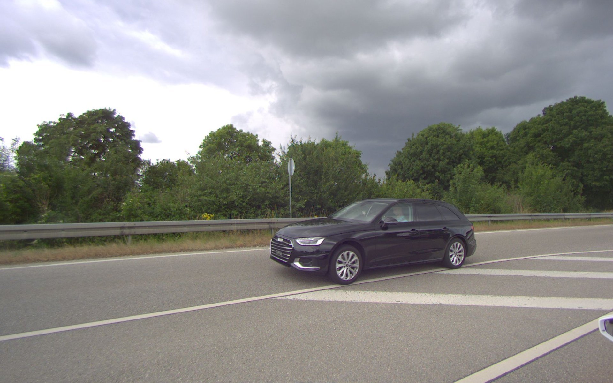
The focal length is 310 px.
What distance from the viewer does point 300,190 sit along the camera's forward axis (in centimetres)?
1238

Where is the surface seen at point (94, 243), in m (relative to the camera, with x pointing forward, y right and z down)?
(8.76, -5.98, 1.33)

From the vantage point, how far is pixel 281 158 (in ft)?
44.0

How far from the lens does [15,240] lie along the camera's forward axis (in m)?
8.35

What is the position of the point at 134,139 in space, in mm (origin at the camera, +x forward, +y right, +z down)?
(28472, -15799, -4747)

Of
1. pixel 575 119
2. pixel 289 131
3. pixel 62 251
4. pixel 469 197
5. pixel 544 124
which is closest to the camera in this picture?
pixel 62 251

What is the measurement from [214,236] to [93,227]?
3078 mm

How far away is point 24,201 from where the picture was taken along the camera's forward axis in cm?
817

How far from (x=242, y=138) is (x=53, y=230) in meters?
25.2

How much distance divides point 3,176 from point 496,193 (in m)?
23.7

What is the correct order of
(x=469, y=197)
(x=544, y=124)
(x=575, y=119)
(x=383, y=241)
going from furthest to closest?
(x=544, y=124) > (x=575, y=119) > (x=469, y=197) > (x=383, y=241)

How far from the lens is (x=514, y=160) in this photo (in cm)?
3475

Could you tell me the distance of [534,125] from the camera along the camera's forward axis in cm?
3498

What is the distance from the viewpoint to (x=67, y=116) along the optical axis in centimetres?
2538

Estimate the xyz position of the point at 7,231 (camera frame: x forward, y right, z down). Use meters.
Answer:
(6.79, -6.52, 0.77)

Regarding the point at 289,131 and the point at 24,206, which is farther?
the point at 289,131

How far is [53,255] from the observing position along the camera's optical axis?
6.71 metres

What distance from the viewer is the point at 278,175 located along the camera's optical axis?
1302cm

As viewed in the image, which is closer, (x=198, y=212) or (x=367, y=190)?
(x=198, y=212)

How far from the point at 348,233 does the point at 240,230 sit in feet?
21.1

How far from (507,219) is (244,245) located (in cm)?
1540

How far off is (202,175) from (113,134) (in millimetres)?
21963

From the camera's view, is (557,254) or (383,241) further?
(557,254)
